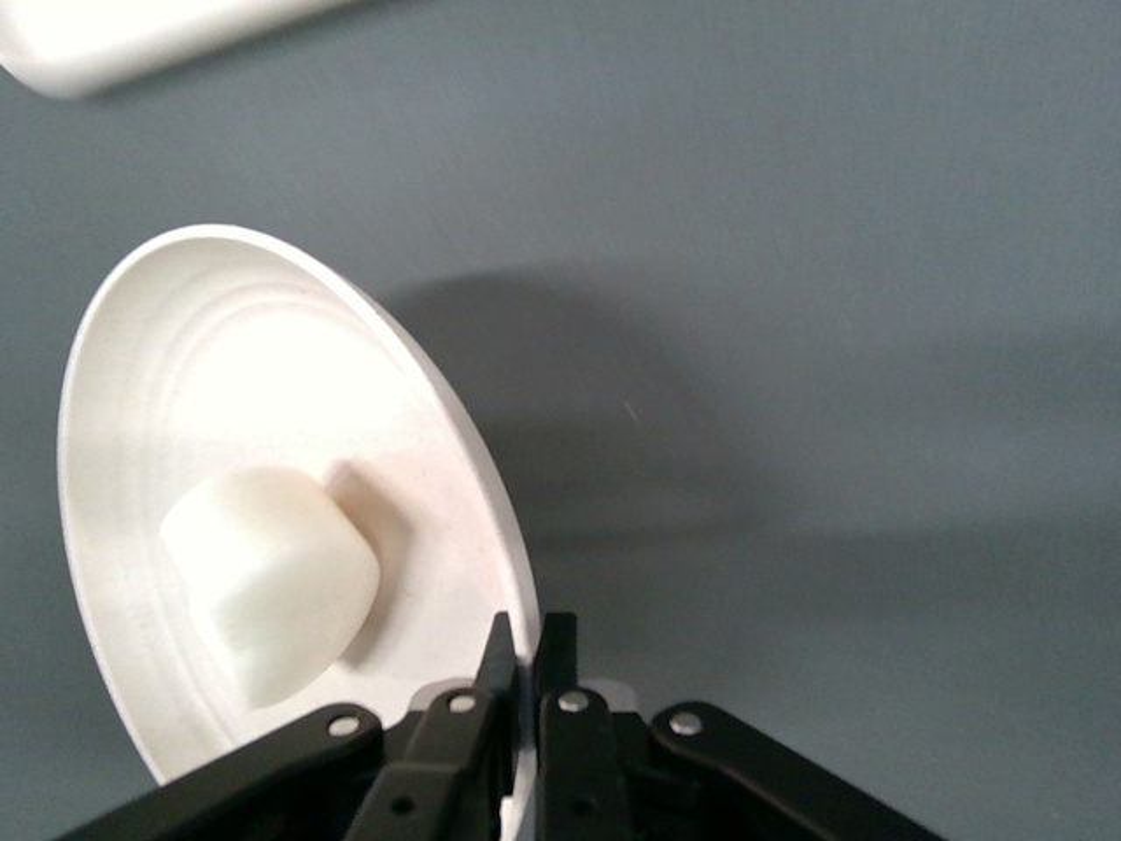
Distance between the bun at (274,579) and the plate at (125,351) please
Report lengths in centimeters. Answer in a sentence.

The distance of the bun from the plate is about 7.9 centimeters.

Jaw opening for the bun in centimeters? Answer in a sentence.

The real-world width of the bun is close to 4.9 centimeters.

